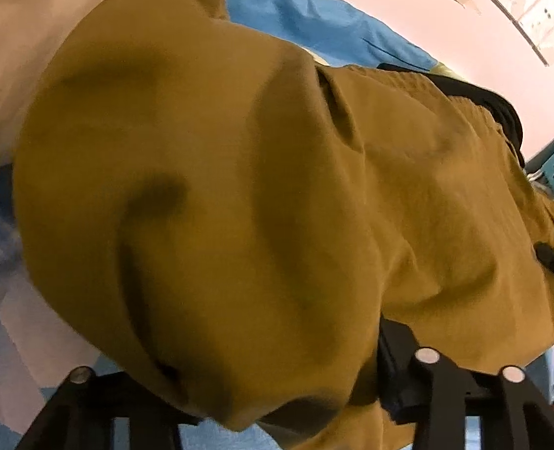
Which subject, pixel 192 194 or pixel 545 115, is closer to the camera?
pixel 192 194

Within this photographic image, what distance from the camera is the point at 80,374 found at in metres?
0.07

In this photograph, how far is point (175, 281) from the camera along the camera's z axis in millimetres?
64

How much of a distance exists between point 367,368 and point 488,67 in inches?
22.45

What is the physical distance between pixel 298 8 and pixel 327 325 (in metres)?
0.35

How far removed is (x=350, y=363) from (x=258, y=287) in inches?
1.19

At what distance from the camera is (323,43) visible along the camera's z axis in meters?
0.32

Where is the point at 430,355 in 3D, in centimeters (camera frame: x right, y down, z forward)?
(4.2, 3.6, 7.0)

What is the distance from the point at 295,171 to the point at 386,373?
0.206 ft

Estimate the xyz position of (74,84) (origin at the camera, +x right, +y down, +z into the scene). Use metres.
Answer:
(-0.059, -0.039, 0.065)

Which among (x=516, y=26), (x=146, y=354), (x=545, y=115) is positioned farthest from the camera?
(x=545, y=115)

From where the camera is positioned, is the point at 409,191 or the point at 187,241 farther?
the point at 409,191

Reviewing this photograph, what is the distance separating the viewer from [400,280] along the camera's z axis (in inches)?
4.85

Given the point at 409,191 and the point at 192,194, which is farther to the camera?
the point at 409,191

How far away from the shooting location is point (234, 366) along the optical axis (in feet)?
0.20

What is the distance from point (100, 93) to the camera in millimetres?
69

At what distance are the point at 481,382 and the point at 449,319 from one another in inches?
2.48

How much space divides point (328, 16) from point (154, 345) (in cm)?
37.5

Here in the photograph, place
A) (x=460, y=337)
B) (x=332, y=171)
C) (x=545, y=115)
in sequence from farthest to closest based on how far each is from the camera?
(x=545, y=115) > (x=460, y=337) > (x=332, y=171)

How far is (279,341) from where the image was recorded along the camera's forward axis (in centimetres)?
6.8

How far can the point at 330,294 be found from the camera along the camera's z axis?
74mm

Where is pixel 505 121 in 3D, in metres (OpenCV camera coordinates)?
(0.356, -0.164, 0.356)

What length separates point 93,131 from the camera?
6.8cm
